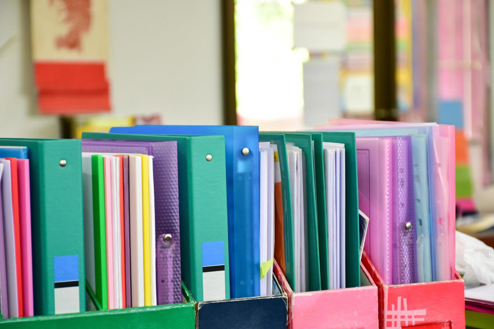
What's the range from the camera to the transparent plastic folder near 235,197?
1.40 m.
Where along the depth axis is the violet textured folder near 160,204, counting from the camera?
1.38 m.
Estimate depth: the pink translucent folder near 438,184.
1.47 m.
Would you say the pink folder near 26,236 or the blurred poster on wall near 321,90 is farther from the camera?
The blurred poster on wall.
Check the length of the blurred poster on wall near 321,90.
0.29 m.
